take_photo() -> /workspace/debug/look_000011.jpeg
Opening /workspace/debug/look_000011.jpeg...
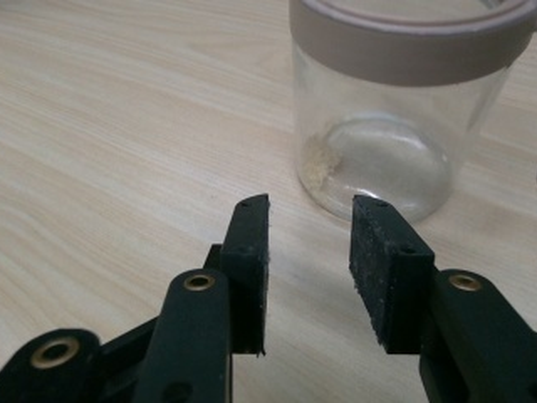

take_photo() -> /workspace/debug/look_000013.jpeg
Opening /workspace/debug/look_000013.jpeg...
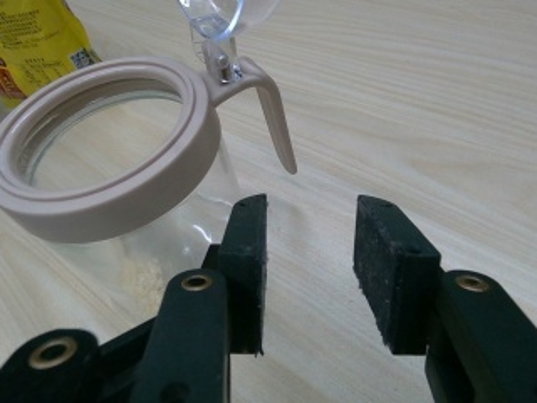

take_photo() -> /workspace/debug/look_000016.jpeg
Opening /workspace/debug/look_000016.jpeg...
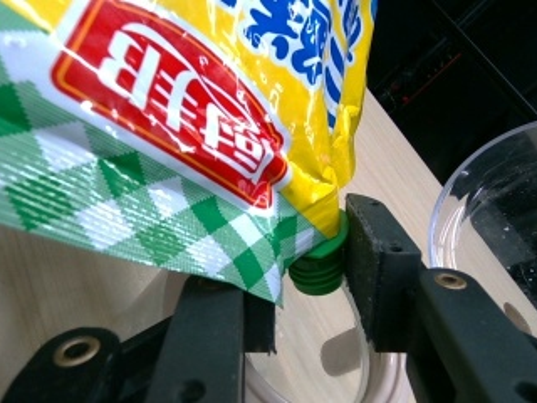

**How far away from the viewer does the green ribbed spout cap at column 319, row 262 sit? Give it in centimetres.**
Roughly 9.1 cm

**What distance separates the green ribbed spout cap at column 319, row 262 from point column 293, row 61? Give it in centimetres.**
Roughly 4.8 cm

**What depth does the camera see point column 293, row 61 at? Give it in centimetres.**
Roughly 7.0 cm

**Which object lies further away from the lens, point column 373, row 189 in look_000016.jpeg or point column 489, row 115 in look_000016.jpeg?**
Point column 489, row 115 in look_000016.jpeg

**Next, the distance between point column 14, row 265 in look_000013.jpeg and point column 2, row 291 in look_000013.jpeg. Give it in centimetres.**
Roughly 1.5 cm

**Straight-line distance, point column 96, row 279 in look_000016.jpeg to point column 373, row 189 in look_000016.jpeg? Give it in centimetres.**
Roughly 29.1 cm

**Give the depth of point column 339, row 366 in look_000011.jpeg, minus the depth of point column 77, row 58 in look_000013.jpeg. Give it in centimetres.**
-12.7 cm

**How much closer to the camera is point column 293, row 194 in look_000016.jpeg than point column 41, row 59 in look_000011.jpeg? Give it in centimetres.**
21.0 cm

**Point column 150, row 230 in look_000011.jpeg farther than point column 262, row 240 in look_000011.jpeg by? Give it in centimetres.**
Roughly 10.1 cm

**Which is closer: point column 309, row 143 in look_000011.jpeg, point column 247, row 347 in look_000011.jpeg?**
Point column 247, row 347 in look_000011.jpeg

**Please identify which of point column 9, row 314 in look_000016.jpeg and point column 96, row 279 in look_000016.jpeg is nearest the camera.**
Point column 9, row 314 in look_000016.jpeg

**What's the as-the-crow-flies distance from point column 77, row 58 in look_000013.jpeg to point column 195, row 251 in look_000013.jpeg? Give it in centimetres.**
Roughly 17.2 cm

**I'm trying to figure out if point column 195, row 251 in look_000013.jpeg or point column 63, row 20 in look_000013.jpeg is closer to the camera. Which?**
Point column 195, row 251 in look_000013.jpeg

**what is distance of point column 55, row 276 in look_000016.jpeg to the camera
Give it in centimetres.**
Roughly 15.9 cm

